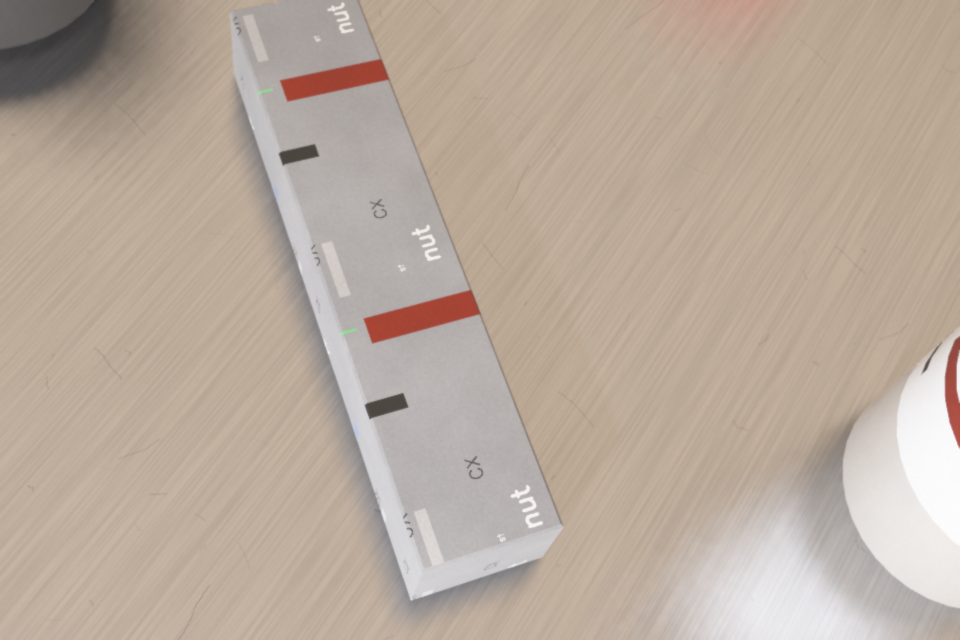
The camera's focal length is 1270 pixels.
So which is further, pixel (418, 448) or pixel (78, 51)? pixel (78, 51)
Compare the depth of pixel (855, 582) and pixel (710, 2); which is closer to the camera? pixel (855, 582)
depth from camera for the box seen at (391, 298)
A rough figure will do. 37 cm
What distance separates pixel (915, 542) from the camera? A rough figure will do. 37 cm
Camera-to-pixel (66, 334) range? A rough figure will do. 39 cm
So is pixel (347, 248) further from the camera than 20 cm, would you say? yep
